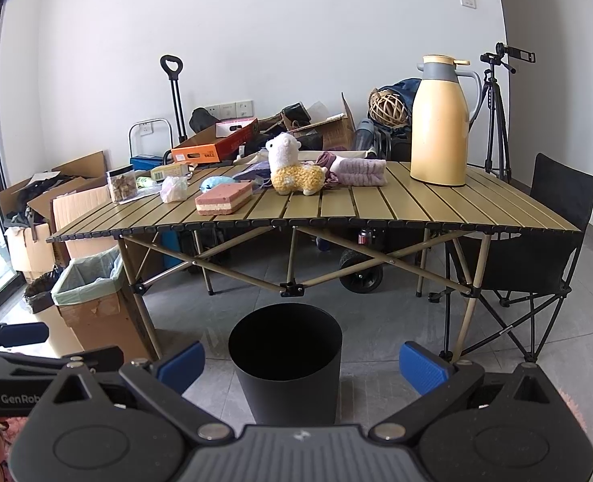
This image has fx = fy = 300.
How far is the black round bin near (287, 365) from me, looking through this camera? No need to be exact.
69 centimetres
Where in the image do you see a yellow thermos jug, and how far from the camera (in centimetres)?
(440, 121), 58 centimetres
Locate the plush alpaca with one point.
(292, 167)
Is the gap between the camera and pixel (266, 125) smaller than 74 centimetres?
Nope
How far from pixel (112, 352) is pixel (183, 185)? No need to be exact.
51 centimetres
